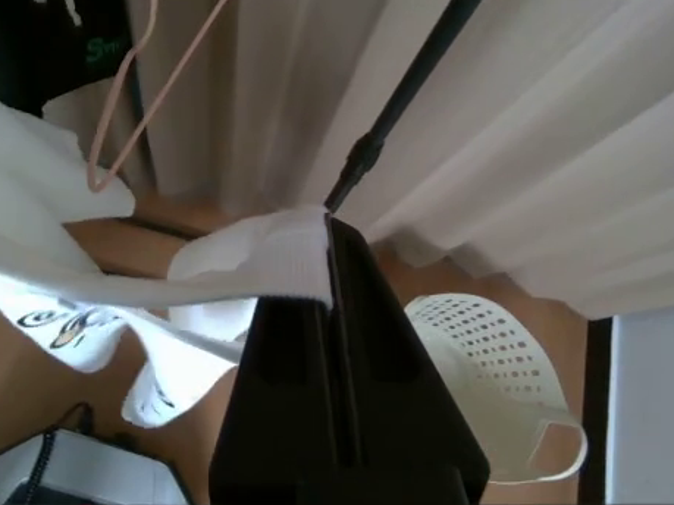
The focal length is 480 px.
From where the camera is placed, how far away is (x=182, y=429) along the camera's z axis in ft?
3.87

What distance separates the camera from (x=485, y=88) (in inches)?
29.17

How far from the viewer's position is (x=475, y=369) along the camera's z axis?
1.34 m

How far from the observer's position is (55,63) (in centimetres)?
64.7

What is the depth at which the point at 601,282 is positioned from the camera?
1342mm

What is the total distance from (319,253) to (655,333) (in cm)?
150.7

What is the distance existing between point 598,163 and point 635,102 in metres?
0.16

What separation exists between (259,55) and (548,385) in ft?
3.08

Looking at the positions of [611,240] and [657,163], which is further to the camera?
[611,240]

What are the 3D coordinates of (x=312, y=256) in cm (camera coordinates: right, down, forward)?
(-0.6, 0.1, 10.8)

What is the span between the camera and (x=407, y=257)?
4.741ft

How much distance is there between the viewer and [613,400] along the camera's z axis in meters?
1.41

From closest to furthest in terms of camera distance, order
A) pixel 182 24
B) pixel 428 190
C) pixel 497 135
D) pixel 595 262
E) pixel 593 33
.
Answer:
pixel 593 33 → pixel 182 24 → pixel 497 135 → pixel 428 190 → pixel 595 262

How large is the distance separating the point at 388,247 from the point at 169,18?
93.4 centimetres

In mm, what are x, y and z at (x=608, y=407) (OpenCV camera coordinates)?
(745, 429, 1404)

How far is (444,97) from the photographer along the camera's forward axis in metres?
0.81

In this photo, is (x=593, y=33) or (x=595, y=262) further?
(x=595, y=262)

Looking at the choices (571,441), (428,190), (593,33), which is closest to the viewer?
(593,33)

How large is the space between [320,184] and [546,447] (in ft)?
3.25

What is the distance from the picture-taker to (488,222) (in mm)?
1096

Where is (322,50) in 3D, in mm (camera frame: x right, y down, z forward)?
(-23, -321, 768)

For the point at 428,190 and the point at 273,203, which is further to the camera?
the point at 273,203

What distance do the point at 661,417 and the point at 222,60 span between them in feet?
4.29
